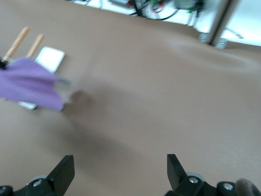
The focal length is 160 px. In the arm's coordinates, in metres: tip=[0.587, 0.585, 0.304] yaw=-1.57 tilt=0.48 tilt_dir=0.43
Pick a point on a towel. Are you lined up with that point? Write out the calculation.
Towel: at (30, 84)
Spot straight below the gripper: (150, 152)
Offset right in the picture ≈ -0.262 m
Offset up in the picture ≈ 0.162 m
Picture right, in the arm's axes = (cos(yaw), sin(yaw)) = (cos(-1.57), sin(-1.57)) = (0.001, -1.000)
Picture up, in the arm's axes = (-sin(yaw), cos(yaw)) = (1.000, 0.001)
Move = offset right × picture right + offset up × picture up = -0.262 × (0.001, -1.000) + 0.162 × (1.000, 0.001) = (0.162, 0.262) m
Target = tip + move = (0.587, 0.585) + (0.162, 0.262) = (0.749, 0.847) m
Length of the move = √(0.162² + 0.262²) = 0.308 m
Lined up (within 0.02 m)? 0.308 ≥ 0.02, so no
